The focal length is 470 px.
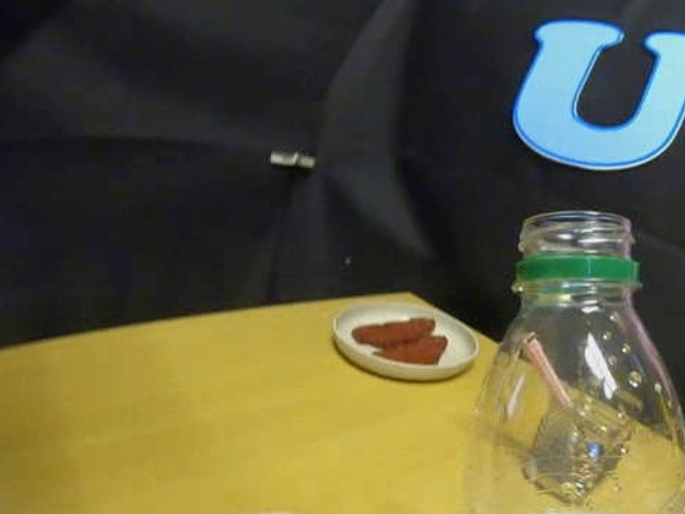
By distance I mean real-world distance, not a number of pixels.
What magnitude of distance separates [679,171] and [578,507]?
1.998 ft

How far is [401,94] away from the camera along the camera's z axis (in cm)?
98.5

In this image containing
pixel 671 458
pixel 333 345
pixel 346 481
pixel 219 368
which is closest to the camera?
pixel 671 458

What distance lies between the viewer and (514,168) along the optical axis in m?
0.73

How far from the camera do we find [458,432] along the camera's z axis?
45.3 cm

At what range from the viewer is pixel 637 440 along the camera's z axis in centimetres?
7.2

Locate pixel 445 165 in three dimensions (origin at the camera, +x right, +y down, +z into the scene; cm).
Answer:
(17.5, -19.4, 86.2)

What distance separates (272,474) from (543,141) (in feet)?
2.09

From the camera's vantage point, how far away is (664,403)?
0.08 meters

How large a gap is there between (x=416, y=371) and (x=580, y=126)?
47.1 cm

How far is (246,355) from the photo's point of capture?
0.61 meters

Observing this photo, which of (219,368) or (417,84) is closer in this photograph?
(219,368)

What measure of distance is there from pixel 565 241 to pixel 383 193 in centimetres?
90.8

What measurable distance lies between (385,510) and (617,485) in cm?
31.9

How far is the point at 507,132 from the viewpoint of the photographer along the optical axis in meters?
0.75

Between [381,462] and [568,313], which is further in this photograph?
[381,462]

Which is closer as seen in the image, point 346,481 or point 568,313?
point 568,313

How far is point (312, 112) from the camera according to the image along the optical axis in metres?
1.12

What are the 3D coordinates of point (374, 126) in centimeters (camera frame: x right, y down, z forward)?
(4.1, -32.6, 103.1)

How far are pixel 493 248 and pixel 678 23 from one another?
1.715ft

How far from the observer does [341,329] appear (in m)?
0.68

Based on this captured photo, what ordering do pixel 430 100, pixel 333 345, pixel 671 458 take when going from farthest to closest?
pixel 430 100 → pixel 333 345 → pixel 671 458

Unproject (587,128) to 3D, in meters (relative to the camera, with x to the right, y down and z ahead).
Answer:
(0.332, -0.237, 0.625)
